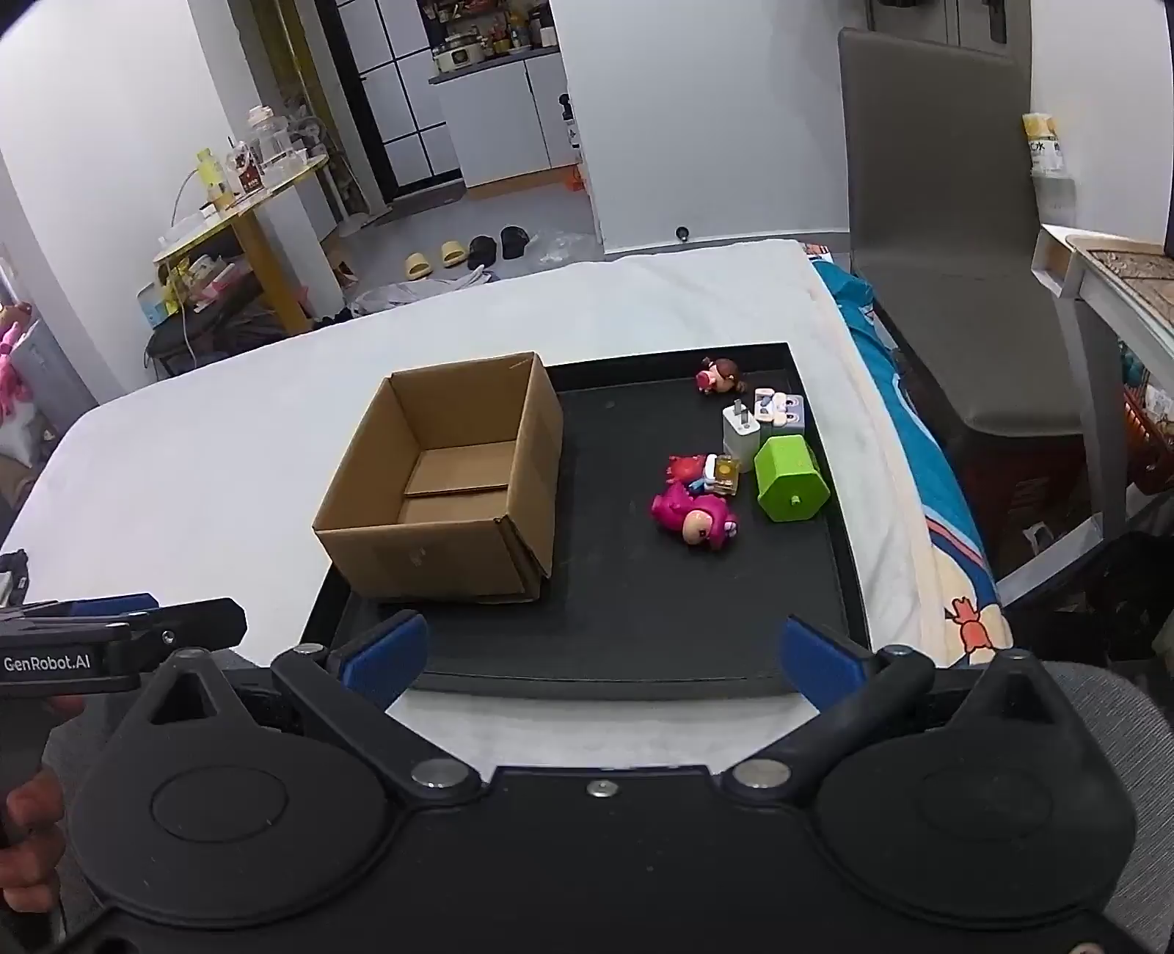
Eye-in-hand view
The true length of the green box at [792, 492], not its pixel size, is 6.8 centimeters.
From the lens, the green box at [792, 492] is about 39.1 centimeters away.
